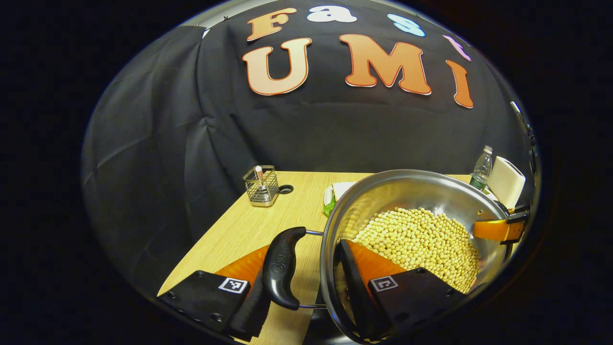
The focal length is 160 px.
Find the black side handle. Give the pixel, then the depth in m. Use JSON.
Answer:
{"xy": [282, 268], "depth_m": 0.080}

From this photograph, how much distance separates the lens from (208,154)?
723mm

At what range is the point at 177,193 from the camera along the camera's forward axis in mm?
555

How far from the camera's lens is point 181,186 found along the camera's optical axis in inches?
22.82

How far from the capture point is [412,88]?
386 millimetres

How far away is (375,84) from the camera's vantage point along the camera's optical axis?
16.97 inches

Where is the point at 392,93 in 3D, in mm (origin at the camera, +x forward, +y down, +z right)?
(434, -343, 332)

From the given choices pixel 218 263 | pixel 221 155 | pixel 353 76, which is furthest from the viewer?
pixel 221 155

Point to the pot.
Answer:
(412, 225)

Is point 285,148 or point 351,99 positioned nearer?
point 351,99

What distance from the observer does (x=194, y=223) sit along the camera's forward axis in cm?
64.4

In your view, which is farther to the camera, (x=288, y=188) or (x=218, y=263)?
(x=288, y=188)

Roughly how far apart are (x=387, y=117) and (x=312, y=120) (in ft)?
0.99

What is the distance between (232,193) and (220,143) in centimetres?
37.0

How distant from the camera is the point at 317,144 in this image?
0.63 m

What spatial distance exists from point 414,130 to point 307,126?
0.45m

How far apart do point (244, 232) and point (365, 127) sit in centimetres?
58.1

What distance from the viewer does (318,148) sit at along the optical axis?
636 mm

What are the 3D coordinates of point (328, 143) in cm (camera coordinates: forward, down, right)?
(61.3, -14.3, 9.9)
